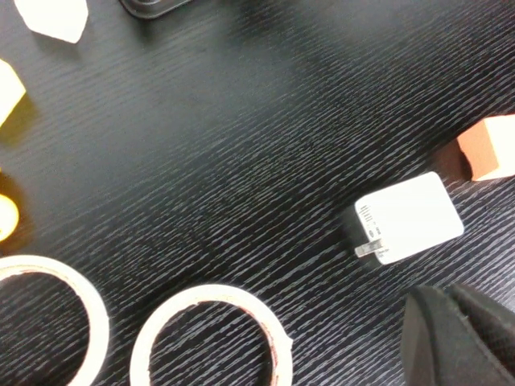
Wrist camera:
### Teleop here, how wide is the white plug adapter so I can set the jaws (m)? Reply in plain English.
It measures about 0.047 m.

### Give me the depth of the white plug adapter. (in m) Reply in plain English.
It's about 0.316 m away.

### longest dimension the white plug adapter
(in m) Reply in plain English.
That's around 0.071 m.

